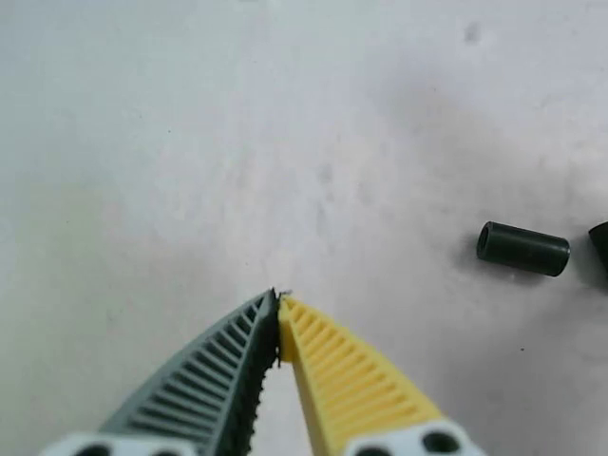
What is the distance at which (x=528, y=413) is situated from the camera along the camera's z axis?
17.6 centimetres

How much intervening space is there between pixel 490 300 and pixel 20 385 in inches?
9.14

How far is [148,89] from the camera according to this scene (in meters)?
0.265

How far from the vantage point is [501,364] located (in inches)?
7.24

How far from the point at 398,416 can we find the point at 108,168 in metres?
0.223

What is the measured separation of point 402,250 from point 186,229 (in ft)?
0.371

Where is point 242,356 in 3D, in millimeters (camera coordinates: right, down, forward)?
(-15, 30, 103)

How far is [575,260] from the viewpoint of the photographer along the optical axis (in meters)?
0.200

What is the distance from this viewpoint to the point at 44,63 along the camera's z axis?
283 millimetres

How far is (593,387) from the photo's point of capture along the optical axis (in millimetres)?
178

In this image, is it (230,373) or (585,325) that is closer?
(230,373)

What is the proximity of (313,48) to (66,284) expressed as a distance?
0.196 meters

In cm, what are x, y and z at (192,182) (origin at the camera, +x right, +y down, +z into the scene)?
(-6.2, -2.6, 23.5)

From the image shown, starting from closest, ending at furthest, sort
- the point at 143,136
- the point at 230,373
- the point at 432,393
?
the point at 230,373 < the point at 432,393 < the point at 143,136

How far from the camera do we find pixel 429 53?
0.253 m

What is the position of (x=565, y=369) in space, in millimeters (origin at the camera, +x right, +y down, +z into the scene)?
(110, 59, 182)

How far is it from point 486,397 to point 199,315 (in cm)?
13.5

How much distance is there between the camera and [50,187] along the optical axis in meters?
0.248

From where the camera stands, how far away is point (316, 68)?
256 millimetres

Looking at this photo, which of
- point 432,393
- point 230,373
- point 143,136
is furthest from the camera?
point 143,136

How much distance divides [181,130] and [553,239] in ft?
0.659

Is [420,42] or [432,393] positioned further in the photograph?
[420,42]
